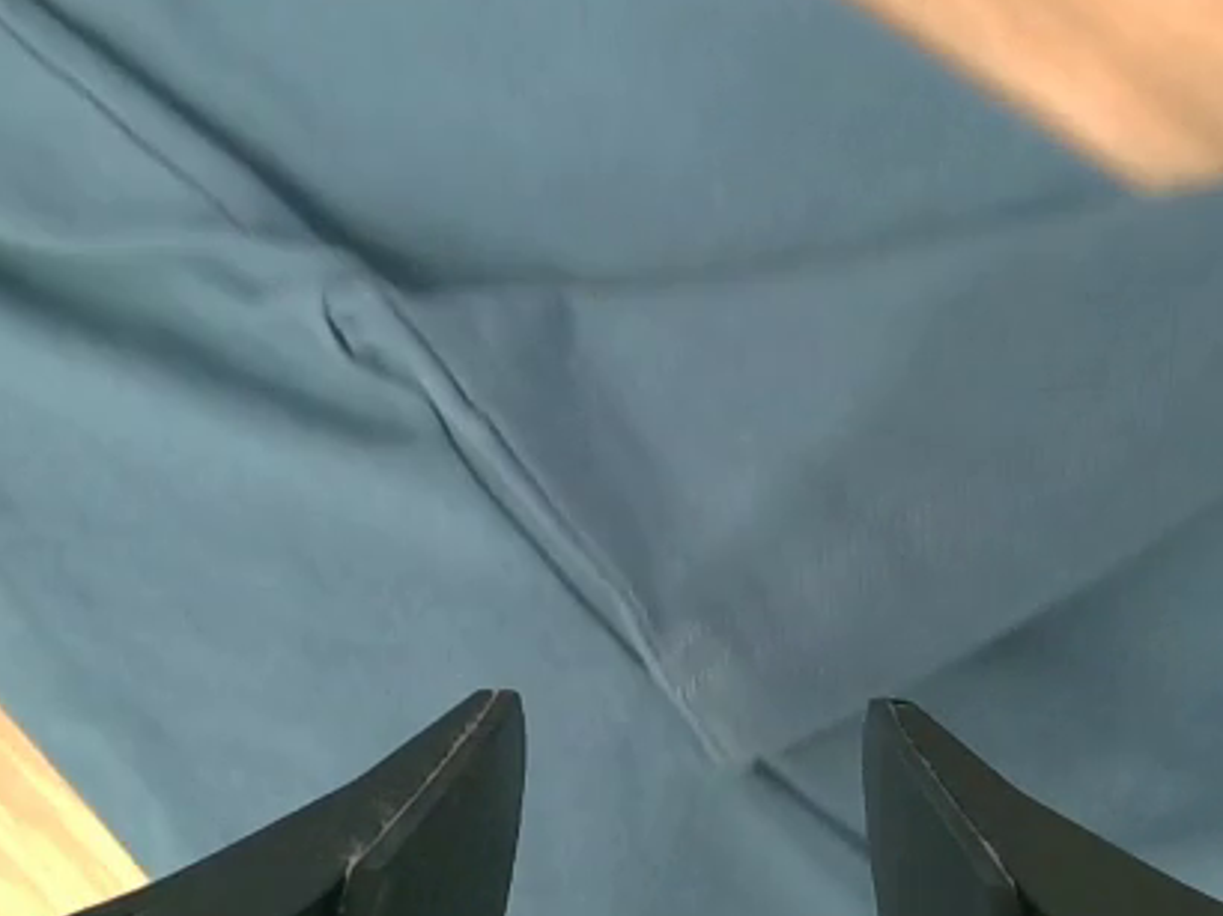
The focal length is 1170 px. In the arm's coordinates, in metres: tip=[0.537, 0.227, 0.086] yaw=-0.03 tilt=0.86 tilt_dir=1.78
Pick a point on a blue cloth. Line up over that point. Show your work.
Blue cloth: at (329, 296)
Where the gripper would land: (785, 662)
Gap right in the picture: about -0.091 m
Gap up in the picture: about 0.067 m
Picture right, in the arm's axes = (cos(yaw), sin(yaw)) = (cos(-0.03), sin(-0.03)) = (1.000, -0.030)
Picture up, in the arm's axes = (-sin(yaw), cos(yaw)) = (0.030, 1.000)
Move = gap right * picture right + gap up * picture up = -0.091 * (1.000, -0.030) + 0.067 * (0.030, 1.000) = (-0.089, 0.070) m
Target = tip + move = (0.537, 0.227) + (-0.089, 0.070) = (0.448, 0.297) m
Distance to move = sqrt((-0.089)^2 + 0.070^2) = 0.113 m
Lined up before the move (within 0.02 m)? 0.113 >= 0.02, so no
